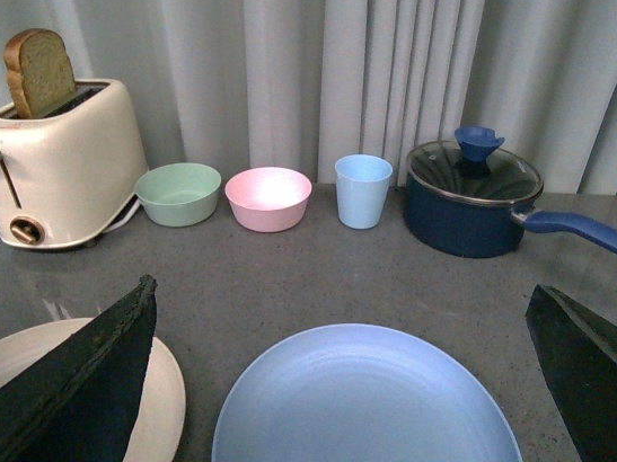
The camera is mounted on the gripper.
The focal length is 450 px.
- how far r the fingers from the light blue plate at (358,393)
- The fingertips are 322 millimetres from the light blue plate at (358,393).
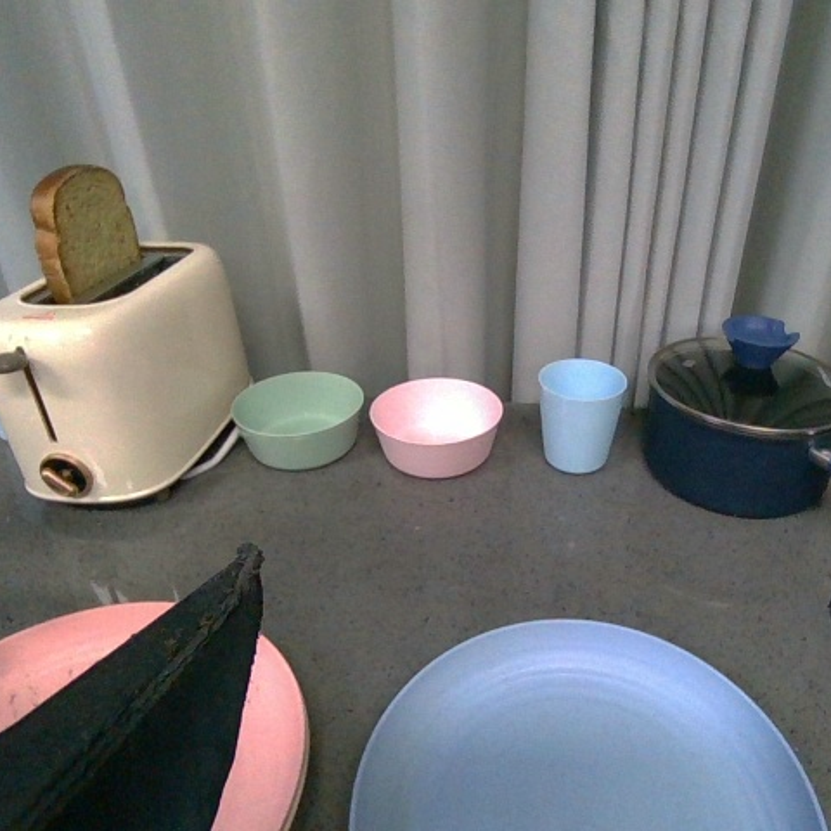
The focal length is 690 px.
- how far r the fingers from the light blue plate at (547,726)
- The fingertips are 320 millimetres from the light blue plate at (547,726).
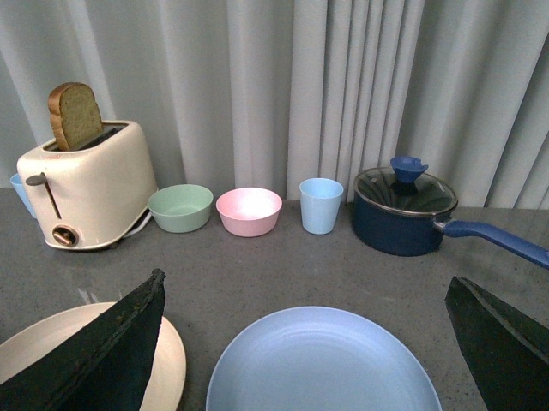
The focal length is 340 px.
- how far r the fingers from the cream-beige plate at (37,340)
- The fingertips are 418 millimetres from the cream-beige plate at (37,340).
